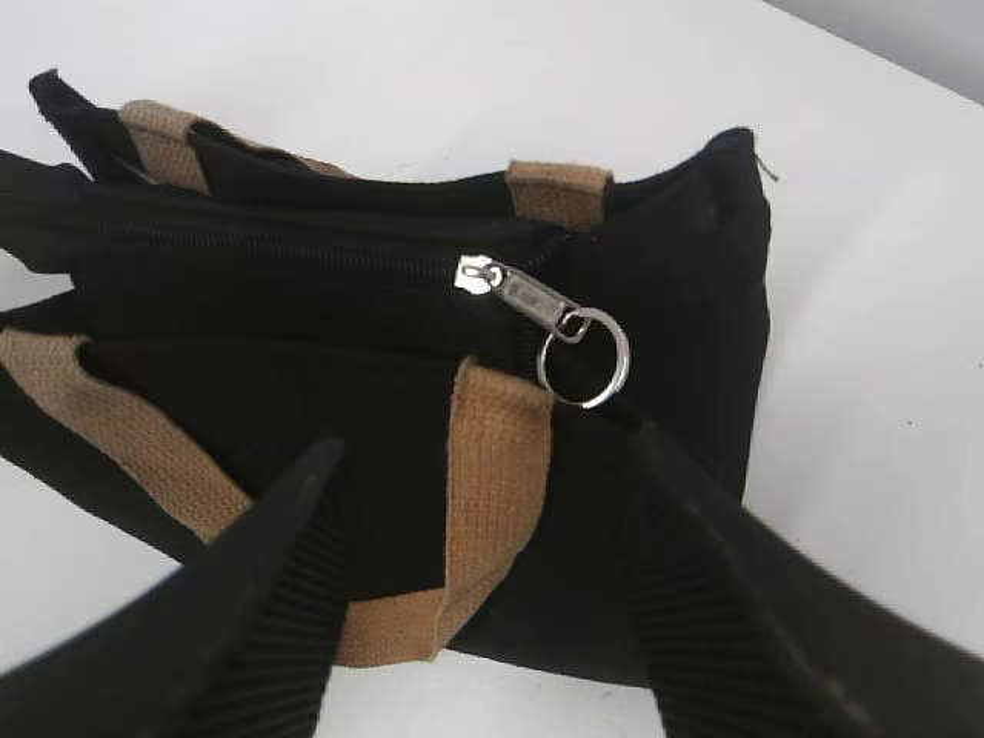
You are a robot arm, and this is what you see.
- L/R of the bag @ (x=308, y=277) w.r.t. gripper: left
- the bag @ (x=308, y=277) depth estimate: 6.7 inches
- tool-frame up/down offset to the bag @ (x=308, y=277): 0.6 inches up
